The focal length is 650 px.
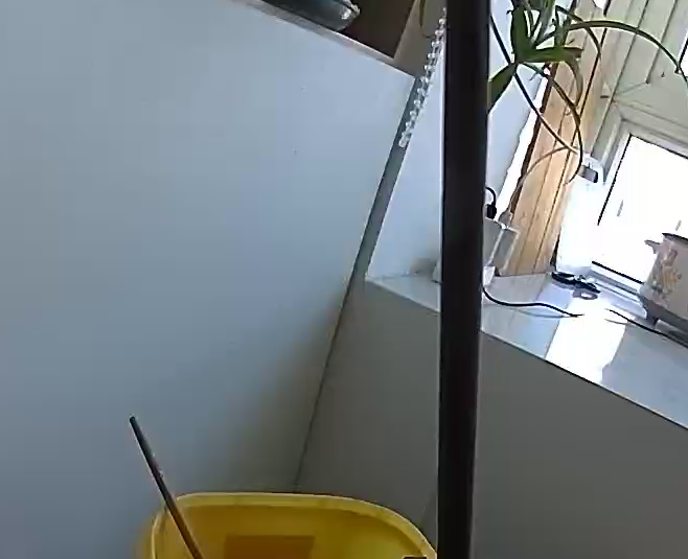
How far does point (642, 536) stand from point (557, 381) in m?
0.161

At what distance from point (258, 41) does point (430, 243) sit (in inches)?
14.42

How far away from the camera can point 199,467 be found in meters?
0.523

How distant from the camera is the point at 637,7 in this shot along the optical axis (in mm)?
1113

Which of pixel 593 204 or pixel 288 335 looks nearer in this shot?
pixel 288 335

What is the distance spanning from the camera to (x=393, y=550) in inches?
12.42

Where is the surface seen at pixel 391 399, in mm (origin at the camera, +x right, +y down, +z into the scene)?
(46, 116, 616)

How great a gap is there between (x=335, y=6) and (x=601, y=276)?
3.102 feet

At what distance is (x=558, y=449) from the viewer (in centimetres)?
52.9

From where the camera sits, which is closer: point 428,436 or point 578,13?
point 428,436

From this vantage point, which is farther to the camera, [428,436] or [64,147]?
[428,436]

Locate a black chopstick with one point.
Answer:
(463, 344)

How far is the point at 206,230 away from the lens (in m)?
0.440

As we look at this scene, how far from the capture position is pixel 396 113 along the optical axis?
0.579 metres

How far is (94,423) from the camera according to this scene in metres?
0.405

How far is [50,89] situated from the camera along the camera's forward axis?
0.976ft

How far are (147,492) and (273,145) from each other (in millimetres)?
280

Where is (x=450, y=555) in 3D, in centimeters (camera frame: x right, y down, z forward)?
(1.8, 4.8, 10.3)
